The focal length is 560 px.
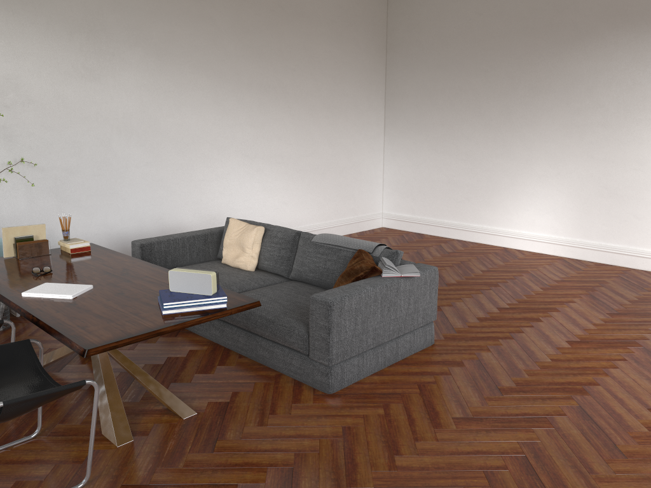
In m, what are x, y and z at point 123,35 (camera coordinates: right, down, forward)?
(-2.11, -2.30, 5.88)

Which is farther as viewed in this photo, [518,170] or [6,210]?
[518,170]

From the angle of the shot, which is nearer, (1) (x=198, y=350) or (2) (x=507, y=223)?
(1) (x=198, y=350)

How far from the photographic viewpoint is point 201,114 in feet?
22.0

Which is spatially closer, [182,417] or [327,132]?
[182,417]

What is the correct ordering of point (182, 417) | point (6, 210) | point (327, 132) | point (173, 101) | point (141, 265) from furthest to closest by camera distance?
1. point (327, 132)
2. point (173, 101)
3. point (6, 210)
4. point (141, 265)
5. point (182, 417)

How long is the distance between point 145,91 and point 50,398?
439 centimetres

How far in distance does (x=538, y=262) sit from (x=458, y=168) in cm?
197

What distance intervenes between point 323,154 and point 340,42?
161 centimetres

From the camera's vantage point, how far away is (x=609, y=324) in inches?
197

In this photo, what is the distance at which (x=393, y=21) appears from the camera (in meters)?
8.71

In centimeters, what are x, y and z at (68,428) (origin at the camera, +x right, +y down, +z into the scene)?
(-150, 101, 330)

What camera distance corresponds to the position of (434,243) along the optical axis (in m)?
8.24

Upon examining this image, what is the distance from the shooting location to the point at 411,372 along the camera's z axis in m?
4.03

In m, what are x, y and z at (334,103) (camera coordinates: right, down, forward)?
(0.14, -2.24, 8.26)

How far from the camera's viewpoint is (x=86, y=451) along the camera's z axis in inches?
121

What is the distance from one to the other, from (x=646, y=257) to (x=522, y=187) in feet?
5.82

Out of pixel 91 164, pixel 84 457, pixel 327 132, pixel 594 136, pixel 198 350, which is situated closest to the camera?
pixel 84 457

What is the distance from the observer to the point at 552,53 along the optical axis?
23.4 ft

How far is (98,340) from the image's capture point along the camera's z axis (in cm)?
264

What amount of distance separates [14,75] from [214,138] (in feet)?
7.44

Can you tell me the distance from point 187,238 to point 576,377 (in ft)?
12.0

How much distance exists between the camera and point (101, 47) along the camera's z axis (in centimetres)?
574
